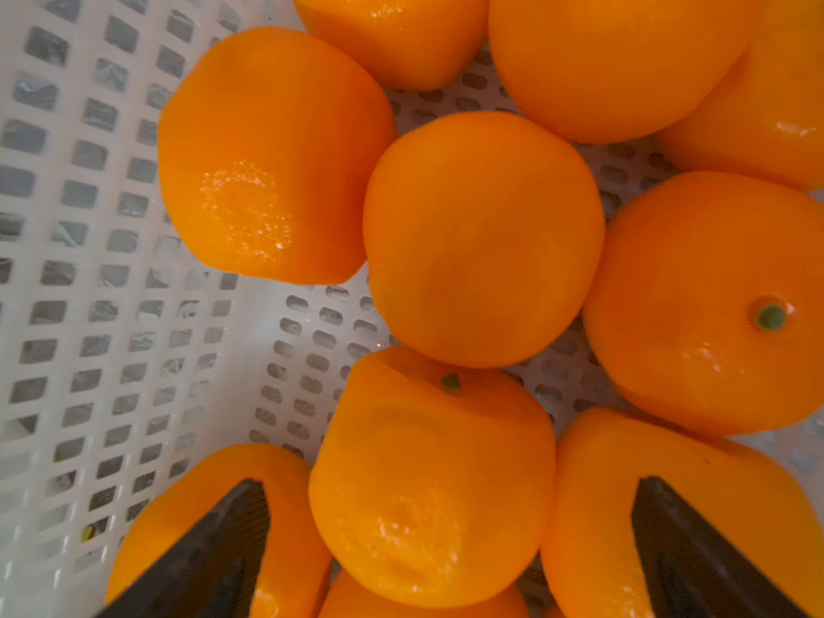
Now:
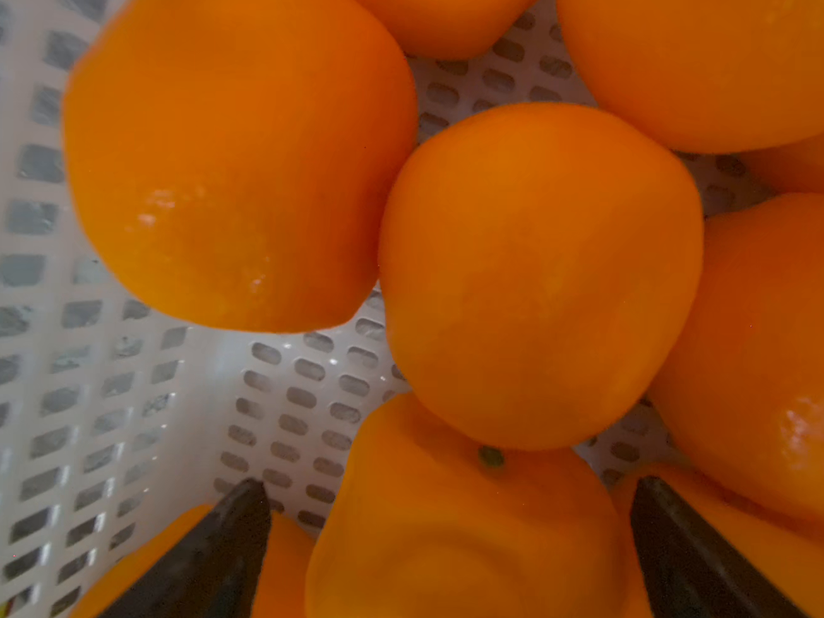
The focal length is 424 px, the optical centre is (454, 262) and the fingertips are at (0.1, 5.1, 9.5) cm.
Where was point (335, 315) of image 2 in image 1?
[332, 271]
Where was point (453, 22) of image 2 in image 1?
[416, 63]
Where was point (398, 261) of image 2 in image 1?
[372, 228]
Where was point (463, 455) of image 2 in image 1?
[428, 379]
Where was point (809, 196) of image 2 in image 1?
[698, 173]
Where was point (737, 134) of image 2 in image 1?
[612, 126]
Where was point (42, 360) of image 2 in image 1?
[131, 310]
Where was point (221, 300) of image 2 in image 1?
[250, 253]
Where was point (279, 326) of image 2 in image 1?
[291, 276]
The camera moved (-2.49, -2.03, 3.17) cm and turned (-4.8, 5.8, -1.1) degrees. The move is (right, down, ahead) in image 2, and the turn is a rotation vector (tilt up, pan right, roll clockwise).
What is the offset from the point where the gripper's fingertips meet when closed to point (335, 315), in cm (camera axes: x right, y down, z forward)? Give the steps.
Same point in image 1: (332, 271)
Lens distortion: small
With the camera's turn undone = (332, 271) rotated by (4.8, -5.8, 1.1) degrees = (284, 232)
Disparity in y = 232 - 315 = -83 px
Pixels from centre = 232 - 262 = -30 px
Depth = (focal length * move down - pixels from centre * move ahead) / disparity = (424 * (-2.03) - (-30) * 3.17) / (-83) = (-860.72 - (-95.1)) / (-83) = -765.62 / (-83) = 9.2 cm
Right of the camera = (x - centre x) * depth / focal length = (335 - 454) * 9.2 / 424 = -2.6 cm
Down from the camera = (y - centre y) * depth / focal length = (315 - 262) * 9.2 / 424 = 1.1 cm
From the fingertips = (right, down, depth) - fingertips = (-2.6, 1.1, 9.2) - (0.1, 5.1, 9.5) = (-2.7, -4.0, -0.3) cm
Would closing now pinch that exact spot? no
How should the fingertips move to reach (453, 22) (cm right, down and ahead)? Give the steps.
Same point in image 1: (416, 63)
Lens distortion: small
With the camera's turn undone = (416, 63) rotated by (4.8, -5.8, 1.1) degrees = (374, 13)
Disparity in x = 374 - 453 = -79 px
Pixels from centre = 374 - 454 = -80 px
Depth = (focal length * move right - pixels from centre * move ahead) / disparity = (424 * (-2.49) - (-80) * 3.17) / (-79) = (-1055.76 - (-253.6)) / (-79) = -802.16 / (-79) = 10.2 cm
Right of the camera: about 0.0 cm
Down from the camera: about -5.4 cm
From the fingertips = (right, down, depth) - fingertips = (0.0, -5.4, 10.2) - (0.1, 5.1, 9.5) = (-0.1, -10.5, 0.7) cm
Would closing now pinch that exact spot? no
